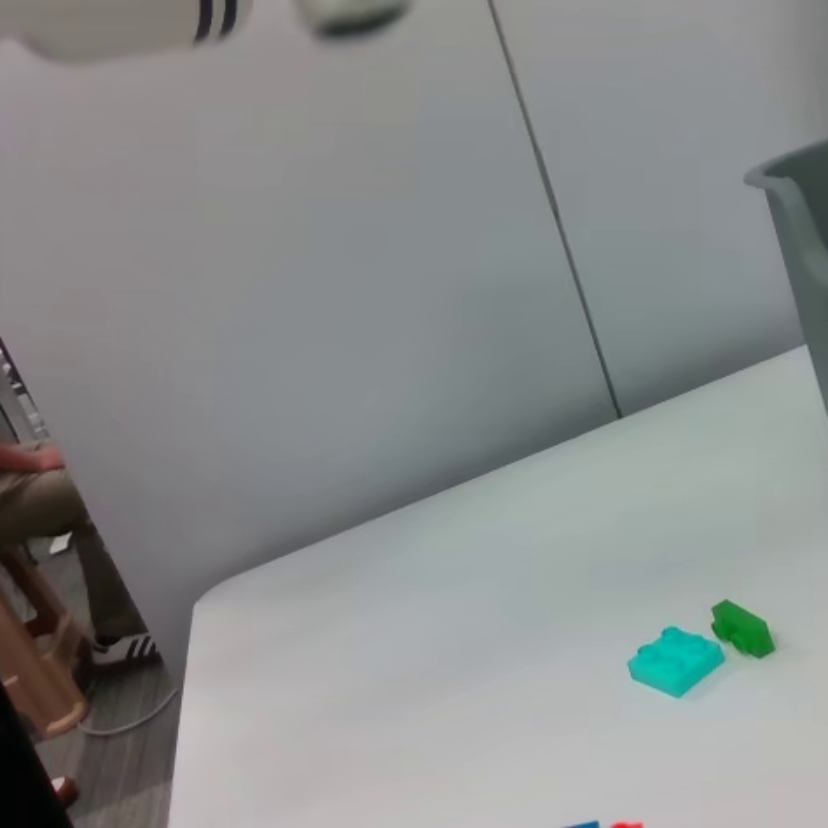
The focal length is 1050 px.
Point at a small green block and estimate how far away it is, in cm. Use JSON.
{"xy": [743, 627], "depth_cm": 48.6}
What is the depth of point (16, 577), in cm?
285.2
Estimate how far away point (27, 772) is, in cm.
71.2
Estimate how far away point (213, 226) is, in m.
0.77
